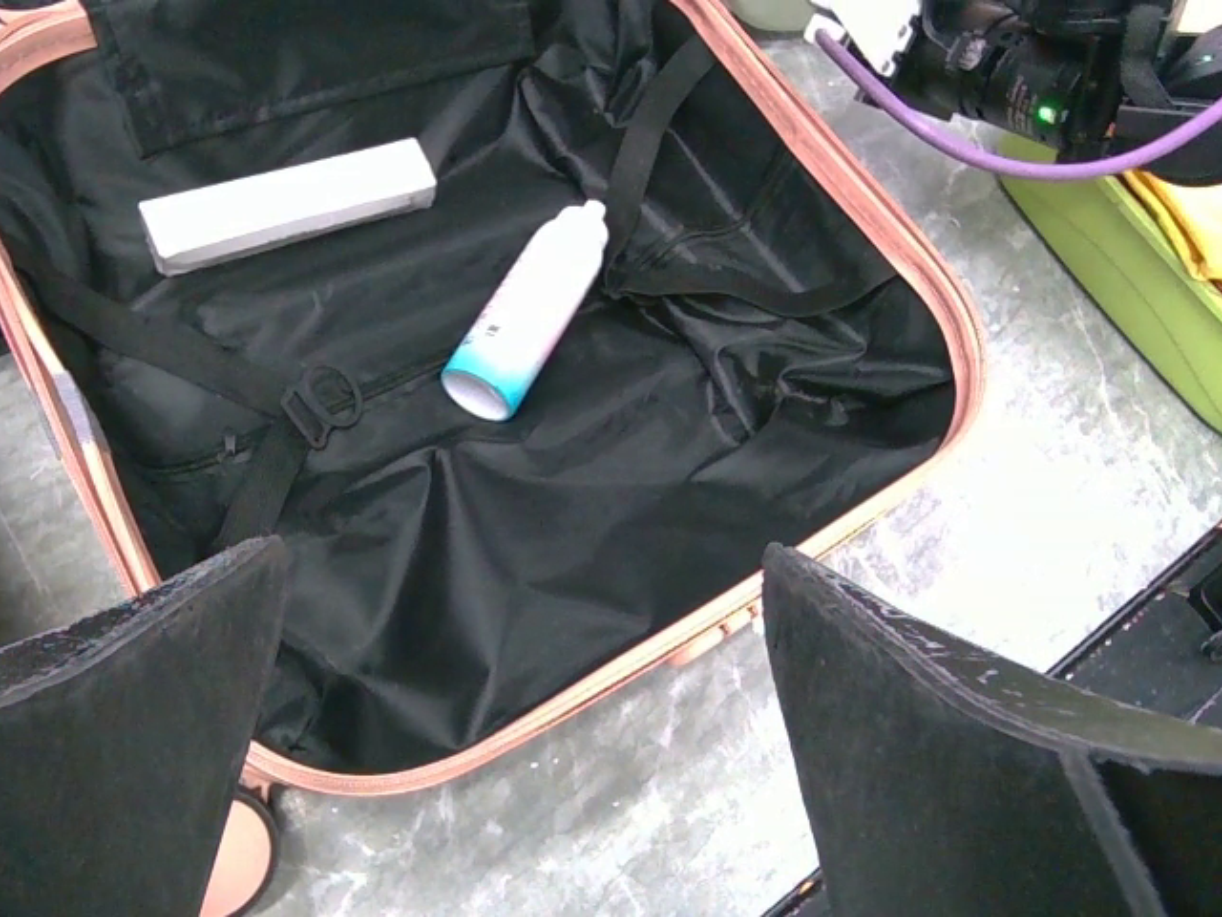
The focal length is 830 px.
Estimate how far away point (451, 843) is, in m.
0.380
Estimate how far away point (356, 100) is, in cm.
49.1
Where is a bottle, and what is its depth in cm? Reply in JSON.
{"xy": [491, 371], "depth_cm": 43.4}
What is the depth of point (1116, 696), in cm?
48.8
